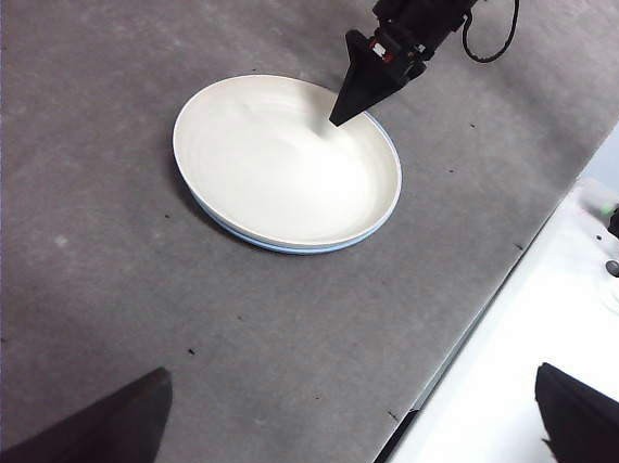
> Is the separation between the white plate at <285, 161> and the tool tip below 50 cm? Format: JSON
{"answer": true}
